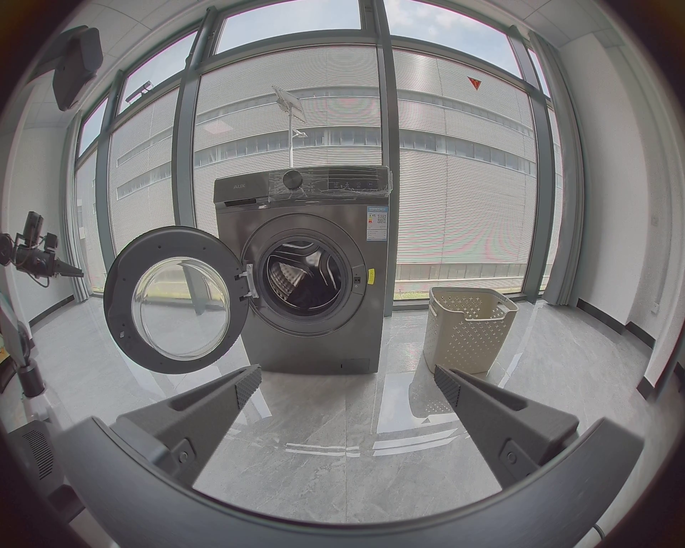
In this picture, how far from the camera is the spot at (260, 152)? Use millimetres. 1063
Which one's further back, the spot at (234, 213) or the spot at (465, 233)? spot at (465, 233)
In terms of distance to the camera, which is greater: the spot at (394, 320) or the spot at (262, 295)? spot at (394, 320)
